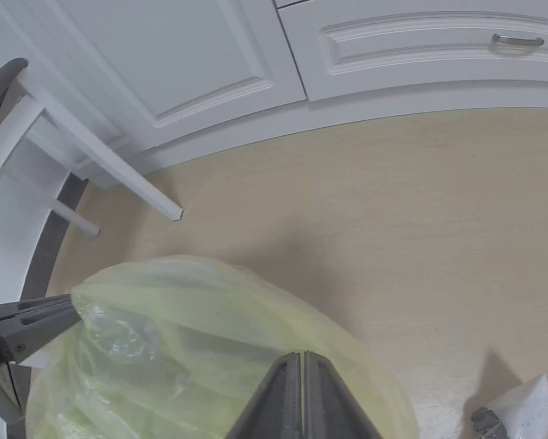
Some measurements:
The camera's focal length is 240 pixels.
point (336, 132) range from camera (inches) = 19.2
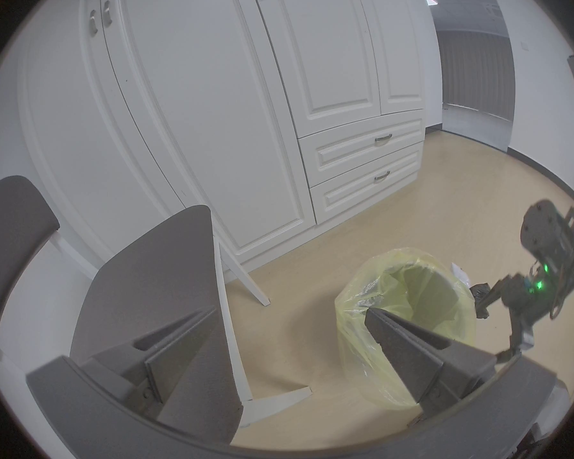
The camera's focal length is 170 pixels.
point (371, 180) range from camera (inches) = 27.6
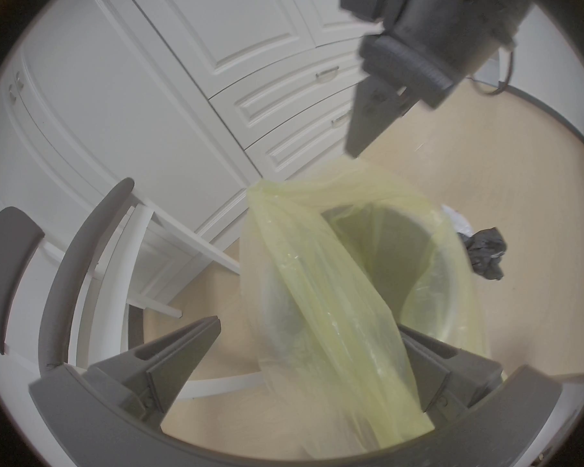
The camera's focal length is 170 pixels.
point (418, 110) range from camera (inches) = 27.0
